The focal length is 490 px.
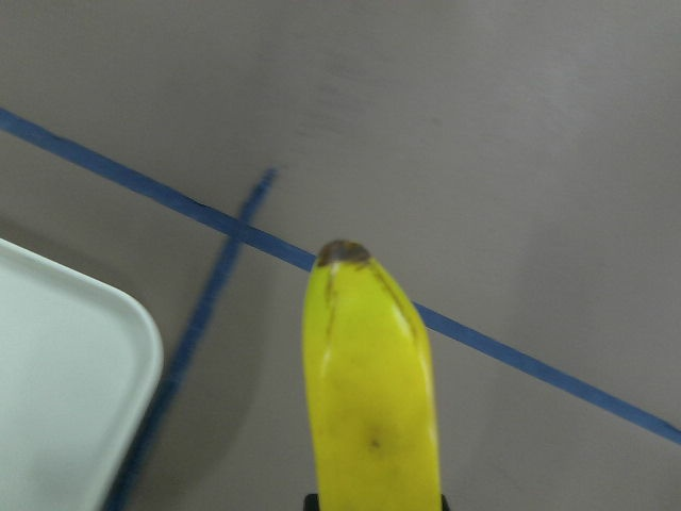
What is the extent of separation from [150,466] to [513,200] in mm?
251

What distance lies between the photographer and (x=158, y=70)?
0.27 m

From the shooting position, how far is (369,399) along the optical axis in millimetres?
142

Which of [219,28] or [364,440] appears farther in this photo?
[219,28]

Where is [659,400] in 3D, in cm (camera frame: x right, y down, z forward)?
(20.2, 9.1, 31.4)

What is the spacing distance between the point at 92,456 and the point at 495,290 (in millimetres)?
233

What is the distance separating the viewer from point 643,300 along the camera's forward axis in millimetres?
318

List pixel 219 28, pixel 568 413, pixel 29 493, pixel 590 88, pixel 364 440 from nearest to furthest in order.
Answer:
1. pixel 364 440
2. pixel 29 493
3. pixel 219 28
4. pixel 568 413
5. pixel 590 88

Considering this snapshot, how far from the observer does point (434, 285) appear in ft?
0.94

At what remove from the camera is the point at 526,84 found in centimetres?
31.2

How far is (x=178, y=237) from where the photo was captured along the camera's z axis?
26.0 cm

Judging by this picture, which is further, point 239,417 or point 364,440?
point 239,417

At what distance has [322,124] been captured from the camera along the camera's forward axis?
28.2cm

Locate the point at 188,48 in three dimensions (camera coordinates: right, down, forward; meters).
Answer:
(-0.083, -0.114, 0.269)

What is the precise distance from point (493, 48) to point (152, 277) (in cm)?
24.5

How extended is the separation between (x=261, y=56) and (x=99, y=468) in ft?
0.75

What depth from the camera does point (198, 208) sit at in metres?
0.26

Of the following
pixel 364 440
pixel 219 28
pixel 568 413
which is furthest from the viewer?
pixel 568 413

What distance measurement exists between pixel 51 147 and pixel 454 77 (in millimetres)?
229

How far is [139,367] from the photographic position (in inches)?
9.65

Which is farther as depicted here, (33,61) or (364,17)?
(364,17)

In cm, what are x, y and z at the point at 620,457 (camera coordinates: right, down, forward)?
(17.3, 12.3, 30.4)

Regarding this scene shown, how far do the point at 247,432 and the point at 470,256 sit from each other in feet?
0.53
